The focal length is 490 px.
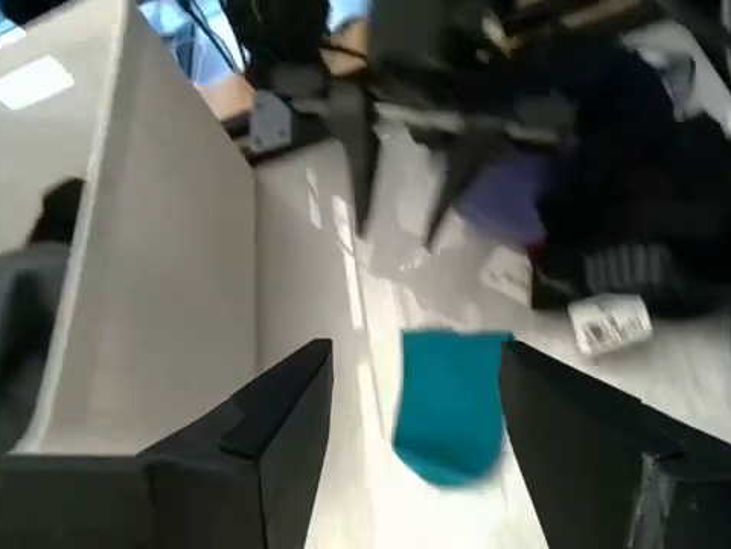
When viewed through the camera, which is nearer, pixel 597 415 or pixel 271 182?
pixel 597 415

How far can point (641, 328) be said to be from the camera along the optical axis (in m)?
0.332

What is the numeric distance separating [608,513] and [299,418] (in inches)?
1.76

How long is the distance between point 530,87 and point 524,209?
0.113m

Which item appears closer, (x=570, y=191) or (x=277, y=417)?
(x=277, y=417)

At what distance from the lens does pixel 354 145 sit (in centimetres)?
31.4

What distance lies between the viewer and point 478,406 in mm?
370

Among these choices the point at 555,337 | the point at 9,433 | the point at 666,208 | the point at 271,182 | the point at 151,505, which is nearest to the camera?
the point at 151,505

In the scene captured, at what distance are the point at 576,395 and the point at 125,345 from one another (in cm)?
25.4

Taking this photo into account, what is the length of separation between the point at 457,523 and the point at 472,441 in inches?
2.28

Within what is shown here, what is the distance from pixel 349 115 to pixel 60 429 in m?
0.229

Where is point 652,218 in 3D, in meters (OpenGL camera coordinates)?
(0.183, 0.035, -0.315)

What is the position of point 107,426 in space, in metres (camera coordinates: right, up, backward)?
(-0.131, -0.077, -0.247)

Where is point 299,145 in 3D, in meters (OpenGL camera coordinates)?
(-0.075, 0.144, -0.554)

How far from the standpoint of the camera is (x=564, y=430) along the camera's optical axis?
0.076 m

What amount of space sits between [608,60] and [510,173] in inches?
4.75

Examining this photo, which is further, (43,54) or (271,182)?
(271,182)

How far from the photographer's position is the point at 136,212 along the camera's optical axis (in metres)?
0.301

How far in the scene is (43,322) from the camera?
0.973 feet

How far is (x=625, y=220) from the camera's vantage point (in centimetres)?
32.4

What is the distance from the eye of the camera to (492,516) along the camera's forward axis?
0.344 meters

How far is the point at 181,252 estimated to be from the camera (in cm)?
34.5

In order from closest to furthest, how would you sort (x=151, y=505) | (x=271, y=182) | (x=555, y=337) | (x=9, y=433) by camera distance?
(x=151, y=505) < (x=9, y=433) < (x=555, y=337) < (x=271, y=182)
